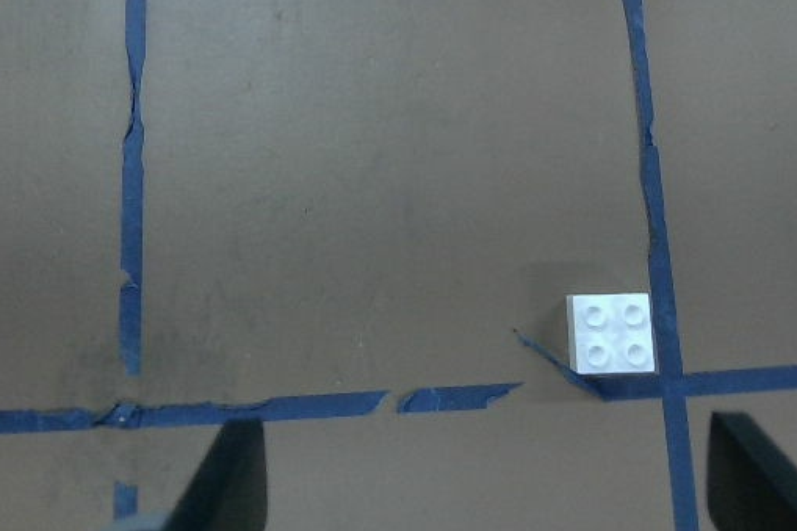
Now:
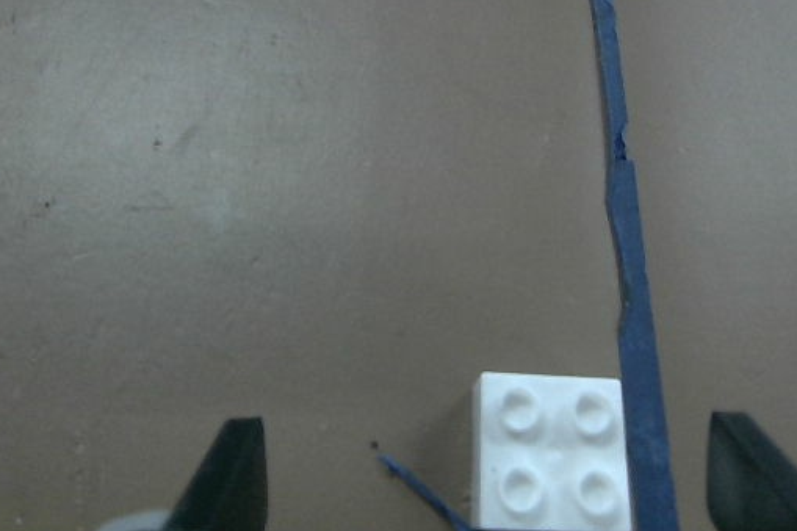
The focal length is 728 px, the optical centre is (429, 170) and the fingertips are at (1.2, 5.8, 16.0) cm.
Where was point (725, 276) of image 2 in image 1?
[715, 218]
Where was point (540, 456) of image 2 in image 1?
[607, 337]
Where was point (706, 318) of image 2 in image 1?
[702, 246]
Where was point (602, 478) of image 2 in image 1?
[639, 346]
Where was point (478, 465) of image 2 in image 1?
[573, 343]
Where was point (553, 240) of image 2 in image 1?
[607, 204]
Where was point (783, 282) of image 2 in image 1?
[752, 220]
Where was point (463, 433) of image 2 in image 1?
[562, 321]
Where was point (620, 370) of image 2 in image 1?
[649, 279]
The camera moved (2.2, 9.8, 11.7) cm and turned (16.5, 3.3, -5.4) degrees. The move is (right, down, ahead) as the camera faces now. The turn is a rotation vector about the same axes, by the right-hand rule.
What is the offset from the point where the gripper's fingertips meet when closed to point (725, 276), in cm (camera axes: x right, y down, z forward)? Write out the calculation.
Match in image 1: (715, 218)
Lens distortion: small
Corrected for the turn = (715, 218) rotated by (-16.5, -3.3, 5.4) degrees = (669, 462)
Parallax in y = 462 − 276 = 186 px
Pixels from centre = 462 − 170 = 292 px
Depth = (focal length × move down − pixels from centre × move ahead) ÷ parallax = (728 × 9.8 − 292 × 11.7) ÷ 186 = (7134.4 − 3416.4) ÷ 186 = 3718 ÷ 186 = 20.0 cm
Right of the camera = (x − centre x) × depth ÷ focal length = (725 − 429) × 20.0 ÷ 728 = 8.1 cm
Down from the camera = (y − centre y) × depth ÷ focal length = (276 − 170) × 20.0 ÷ 728 = 2.9 cm
From the fingertips = (right, down, depth) − fingertips = (8.1, 2.9, 20.0) − (1.2, 5.8, 16.0) = (6.9, -2.9, 4.0) cm
If I closed now, would that point be between the fingertips? no
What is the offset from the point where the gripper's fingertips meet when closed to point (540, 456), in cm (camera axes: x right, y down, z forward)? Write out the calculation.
Match in image 1: (607, 337)
Lens distortion: small
Corrected for the turn = (607, 337) rotated by (-16.5, -3.3, 5.4) degrees = (553, 593)
Parallax in y = 593 − 456 = 137 px
Pixels from centre = 593 − 170 = 423 px
Depth = (focal length × move down − pixels from centre × move ahead) ÷ parallax = (728 × 9.8 − 423 × 11.7) ÷ 137 = (7134.4 − 4949.1) ÷ 137 = 2185.3 ÷ 137 = 16.0 cm
Right of the camera = (x − centre x) × depth ÷ focal length = (540 − 429) × 16.0 ÷ 728 = 2.4 cm
Down from the camera = (y − centre y) × depth ÷ focal length = (456 − 170) × 16.0 ÷ 728 = 6.3 cm
From the fingertips = (right, down, depth) − fingertips = (2.4, 6.3, 16.0) − (1.2, 5.8, 16.0) = (1.2, 0.5, 0.0) cm
If I closed now, would that point be between the fingertips? yes
